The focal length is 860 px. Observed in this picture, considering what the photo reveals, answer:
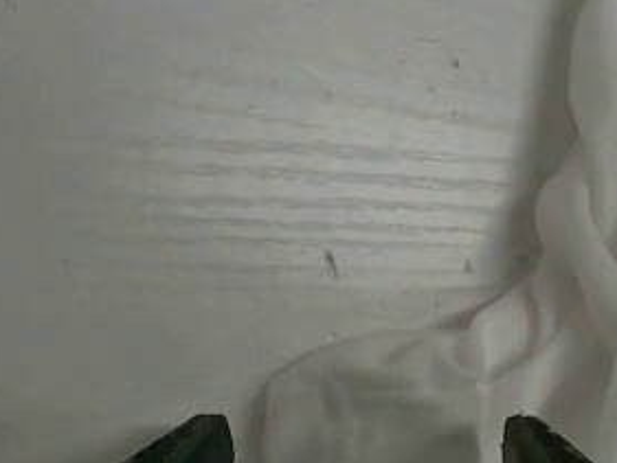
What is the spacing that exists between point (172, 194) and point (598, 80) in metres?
0.093

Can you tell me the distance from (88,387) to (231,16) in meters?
0.075

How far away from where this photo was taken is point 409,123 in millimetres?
179

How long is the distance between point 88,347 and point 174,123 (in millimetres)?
44

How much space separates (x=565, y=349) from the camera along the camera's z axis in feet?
0.569

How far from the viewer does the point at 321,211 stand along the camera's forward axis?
17.3 centimetres

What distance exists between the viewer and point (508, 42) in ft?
0.616

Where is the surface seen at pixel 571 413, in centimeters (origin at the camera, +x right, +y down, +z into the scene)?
(5.5, 3.8, 17.1)

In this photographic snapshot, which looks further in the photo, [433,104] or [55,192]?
[433,104]

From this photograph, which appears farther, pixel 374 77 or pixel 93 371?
pixel 374 77

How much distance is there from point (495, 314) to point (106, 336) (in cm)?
7.7

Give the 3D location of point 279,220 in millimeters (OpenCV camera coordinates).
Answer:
(-5, -2, 170)

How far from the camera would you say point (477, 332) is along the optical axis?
17.1cm

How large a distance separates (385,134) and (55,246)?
0.068 meters

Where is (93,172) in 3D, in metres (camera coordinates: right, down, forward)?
(-0.039, -0.010, 0.162)

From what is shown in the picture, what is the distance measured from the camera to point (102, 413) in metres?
0.158

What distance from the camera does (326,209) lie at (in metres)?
0.173

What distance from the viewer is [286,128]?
0.566 feet

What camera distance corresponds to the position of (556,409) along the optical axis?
0.171 m

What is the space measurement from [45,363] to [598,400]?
0.359 feet
